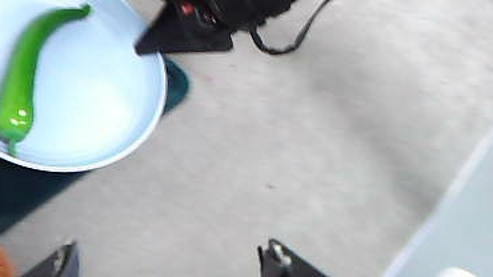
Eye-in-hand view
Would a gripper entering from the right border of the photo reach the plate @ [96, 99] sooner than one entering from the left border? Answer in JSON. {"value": "no"}
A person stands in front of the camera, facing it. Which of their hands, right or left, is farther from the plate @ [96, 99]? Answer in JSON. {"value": "left"}
